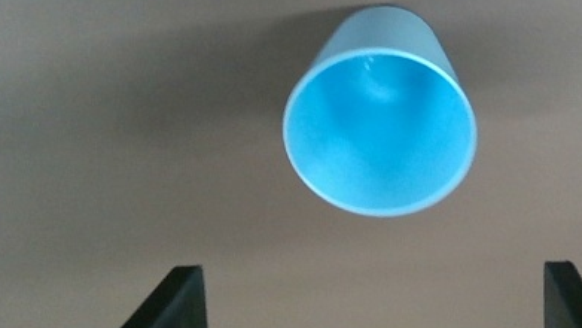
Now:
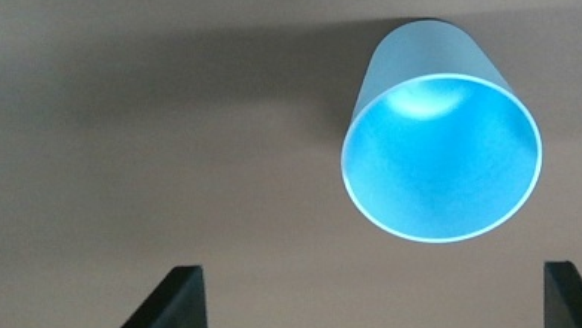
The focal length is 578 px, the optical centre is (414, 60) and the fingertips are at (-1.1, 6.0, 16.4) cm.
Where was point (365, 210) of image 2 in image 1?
[315, 187]
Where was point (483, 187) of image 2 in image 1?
[428, 158]
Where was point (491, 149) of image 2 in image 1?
[440, 124]
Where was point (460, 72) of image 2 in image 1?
[387, 47]
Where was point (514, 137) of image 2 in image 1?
[455, 110]
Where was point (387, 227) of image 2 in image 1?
[339, 202]
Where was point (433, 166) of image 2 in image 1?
[390, 144]
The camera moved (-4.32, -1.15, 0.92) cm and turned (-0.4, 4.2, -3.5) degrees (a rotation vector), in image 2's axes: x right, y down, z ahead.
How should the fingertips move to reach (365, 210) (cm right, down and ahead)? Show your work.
Same point in image 1: (315, 187)
Lens distortion: small
With the camera's turn undone = (315, 187) rotated by (0.4, -4.2, 3.5) degrees = (263, 177)
Shift in x = 263 - 365 = -102 px
Pixels from centre = 263 - 414 = -151 px
Depth = (focal length × move right - pixels from centre × move ahead) / shift = (578 × (-4.32) - (-151) × 0.92) / (-102) = (-2496.96 - (-138.92)) / (-102) = -2358.04 / (-102) = 23.1 cm
Right of the camera = (x - centre x) × depth / focal length = (365 - 414) × 23.1 / 578 = -2.0 cm
Down from the camera = (y - centre y) × depth / focal length = (210 - 60) × 23.1 / 578 = 6.0 cm
From the fingertips = (right, down, depth) - fingertips = (-2.0, 6.0, 23.1) - (-1.1, 6.0, 16.4) = (-0.9, 0.0, 6.7) cm
Between the fingers? no
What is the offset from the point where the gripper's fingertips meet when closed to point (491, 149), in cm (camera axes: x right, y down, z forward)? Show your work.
Same point in image 1: (440, 124)
Lens distortion: small
With the camera's turn undone = (440, 124) rotated by (0.4, -4.2, 3.5) degrees = (394, 120)
Shift in x = 394 - 491 = -97 px
Pixels from centre = 394 - 414 = -20 px
Depth = (focal length × move right - pixels from centre × move ahead) / shift = (578 × (-4.32) - (-20) × 0.92) / (-97) = (-2496.96 - (-18.4)) / (-97) = -2478.56 / (-97) = 25.6 cm
Right of the camera = (x - centre x) × depth / focal length = (491 - 414) × 25.6 / 578 = 3.4 cm
Down from the camera = (y - centre y) × depth / focal length = (149 - 60) × 25.6 / 578 = 3.9 cm
From the fingertips = (right, down, depth) - fingertips = (3.4, 3.9, 25.6) - (-1.1, 6.0, 16.4) = (4.5, -2.1, 9.2) cm
Between the fingers? no
